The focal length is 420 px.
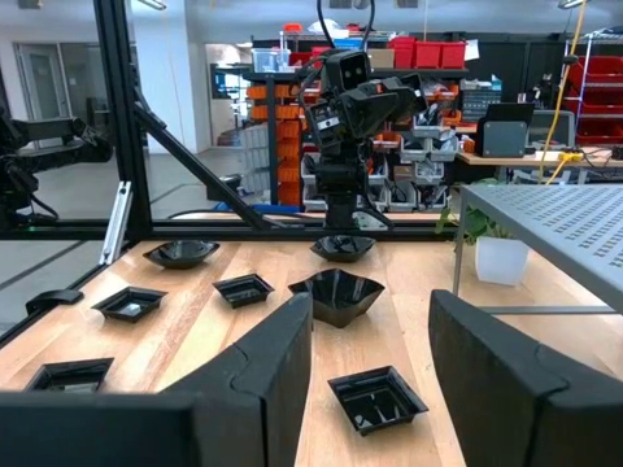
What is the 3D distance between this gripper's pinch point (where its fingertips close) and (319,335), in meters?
0.359

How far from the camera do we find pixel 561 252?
263mm

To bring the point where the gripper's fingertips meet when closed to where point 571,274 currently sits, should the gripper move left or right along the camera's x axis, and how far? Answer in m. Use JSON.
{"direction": "right", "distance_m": 0.145}

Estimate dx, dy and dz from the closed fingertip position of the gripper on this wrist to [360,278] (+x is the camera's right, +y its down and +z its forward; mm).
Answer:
(44, 34, 392)

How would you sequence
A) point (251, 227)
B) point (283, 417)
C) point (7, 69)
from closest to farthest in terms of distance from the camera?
point (283, 417)
point (251, 227)
point (7, 69)

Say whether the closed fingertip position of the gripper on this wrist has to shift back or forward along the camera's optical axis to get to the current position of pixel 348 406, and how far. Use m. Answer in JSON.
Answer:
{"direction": "forward", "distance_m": 0.229}

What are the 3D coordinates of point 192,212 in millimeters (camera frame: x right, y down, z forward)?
(-250, -45, 895)

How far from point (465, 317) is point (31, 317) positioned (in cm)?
55.9

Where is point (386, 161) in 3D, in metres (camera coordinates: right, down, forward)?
(0.416, -0.400, 2.325)

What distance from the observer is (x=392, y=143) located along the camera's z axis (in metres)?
2.259

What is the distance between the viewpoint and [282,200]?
2.923 m

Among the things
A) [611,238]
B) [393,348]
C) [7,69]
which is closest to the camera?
[611,238]

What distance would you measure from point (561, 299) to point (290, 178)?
2.448 metres

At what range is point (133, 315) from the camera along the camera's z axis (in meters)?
0.484

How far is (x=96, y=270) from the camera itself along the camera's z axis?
634 millimetres

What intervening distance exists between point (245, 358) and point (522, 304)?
529 mm

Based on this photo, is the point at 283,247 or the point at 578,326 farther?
the point at 283,247

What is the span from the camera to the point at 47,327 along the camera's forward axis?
1.573 ft

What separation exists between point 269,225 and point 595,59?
4.839 m

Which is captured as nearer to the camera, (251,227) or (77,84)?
(251,227)

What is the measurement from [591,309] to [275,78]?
98.46 inches

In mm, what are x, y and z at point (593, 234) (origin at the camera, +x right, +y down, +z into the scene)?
(204, 0, 295)

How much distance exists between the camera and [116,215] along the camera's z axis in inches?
27.63

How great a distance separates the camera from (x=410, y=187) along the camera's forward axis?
2350 millimetres

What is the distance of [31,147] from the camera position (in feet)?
2.327

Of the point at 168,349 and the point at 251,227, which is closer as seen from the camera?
the point at 168,349

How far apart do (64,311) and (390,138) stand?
200.4cm
